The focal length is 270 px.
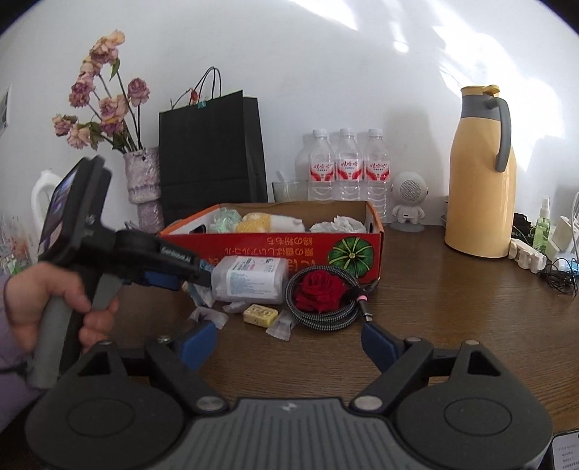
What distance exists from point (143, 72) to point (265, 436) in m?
0.939

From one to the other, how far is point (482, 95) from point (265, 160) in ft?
1.672

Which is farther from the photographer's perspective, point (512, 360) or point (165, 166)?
point (165, 166)

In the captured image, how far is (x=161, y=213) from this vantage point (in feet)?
2.194

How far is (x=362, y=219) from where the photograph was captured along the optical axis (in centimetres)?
51.8

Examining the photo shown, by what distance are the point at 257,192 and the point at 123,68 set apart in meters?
0.680

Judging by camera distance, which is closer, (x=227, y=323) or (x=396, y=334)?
(x=396, y=334)

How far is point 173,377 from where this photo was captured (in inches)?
2.55

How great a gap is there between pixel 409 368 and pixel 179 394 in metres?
0.066

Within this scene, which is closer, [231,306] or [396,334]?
[396,334]

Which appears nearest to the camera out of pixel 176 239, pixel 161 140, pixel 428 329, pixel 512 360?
pixel 512 360

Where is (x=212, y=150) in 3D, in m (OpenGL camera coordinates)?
(-0.171, 0.243, -0.542)

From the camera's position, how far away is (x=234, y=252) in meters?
0.354

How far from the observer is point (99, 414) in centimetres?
4.2

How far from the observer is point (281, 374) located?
0.679ft

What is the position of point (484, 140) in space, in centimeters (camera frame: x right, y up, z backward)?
(31.7, 19.7, -32.4)

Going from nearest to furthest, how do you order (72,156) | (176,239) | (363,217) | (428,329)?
(428,329) → (176,239) → (363,217) → (72,156)

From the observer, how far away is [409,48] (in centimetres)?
44.3

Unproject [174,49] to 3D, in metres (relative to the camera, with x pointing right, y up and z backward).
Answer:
(-0.338, 0.616, -0.547)

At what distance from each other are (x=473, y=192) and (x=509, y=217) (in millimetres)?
85

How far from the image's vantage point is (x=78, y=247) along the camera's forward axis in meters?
0.142

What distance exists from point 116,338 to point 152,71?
2.534ft

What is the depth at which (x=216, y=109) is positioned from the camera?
0.509 meters
